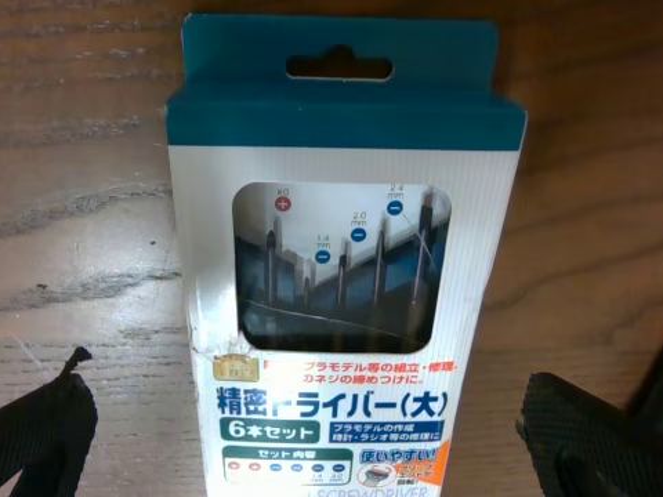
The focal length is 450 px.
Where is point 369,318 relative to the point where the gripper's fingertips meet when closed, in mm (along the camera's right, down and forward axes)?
(16, -16, 26)

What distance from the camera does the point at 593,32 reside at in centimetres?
11.2

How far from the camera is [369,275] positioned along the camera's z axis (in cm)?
12.2

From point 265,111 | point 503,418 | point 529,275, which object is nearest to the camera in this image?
point 265,111

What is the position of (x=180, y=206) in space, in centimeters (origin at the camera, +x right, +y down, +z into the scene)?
(-3.3, -0.9, 9.7)

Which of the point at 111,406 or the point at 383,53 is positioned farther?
the point at 111,406

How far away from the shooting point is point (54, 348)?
13.6 cm

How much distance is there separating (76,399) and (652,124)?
153mm

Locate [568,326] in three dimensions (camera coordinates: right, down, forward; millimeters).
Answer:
(76, 25, 149)

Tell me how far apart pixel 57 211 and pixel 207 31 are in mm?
64

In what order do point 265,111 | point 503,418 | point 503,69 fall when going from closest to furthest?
point 265,111 < point 503,69 < point 503,418

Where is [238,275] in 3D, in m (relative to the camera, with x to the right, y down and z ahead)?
(-0.023, 0.007, 0.107)

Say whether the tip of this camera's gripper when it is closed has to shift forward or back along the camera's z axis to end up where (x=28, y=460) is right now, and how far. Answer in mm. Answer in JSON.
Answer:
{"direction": "back", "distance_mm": 24}

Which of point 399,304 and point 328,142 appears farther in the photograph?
point 399,304

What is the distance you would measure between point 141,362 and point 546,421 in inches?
4.55

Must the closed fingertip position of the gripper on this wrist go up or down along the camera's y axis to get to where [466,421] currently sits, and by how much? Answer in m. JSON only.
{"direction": "down", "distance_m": 0.028}

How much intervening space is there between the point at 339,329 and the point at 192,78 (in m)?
0.073

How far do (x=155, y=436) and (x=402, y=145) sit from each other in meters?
0.132

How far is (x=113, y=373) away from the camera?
0.467ft

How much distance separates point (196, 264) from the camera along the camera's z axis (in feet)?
0.339

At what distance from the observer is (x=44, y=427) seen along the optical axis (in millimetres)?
74

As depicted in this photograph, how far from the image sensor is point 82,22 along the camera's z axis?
10.0 centimetres

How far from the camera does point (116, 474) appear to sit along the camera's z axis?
0.532 feet

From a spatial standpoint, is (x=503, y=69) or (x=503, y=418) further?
(x=503, y=418)

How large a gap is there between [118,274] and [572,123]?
0.433ft

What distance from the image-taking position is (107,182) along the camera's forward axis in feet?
0.380

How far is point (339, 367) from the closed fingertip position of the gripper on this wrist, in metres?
0.025
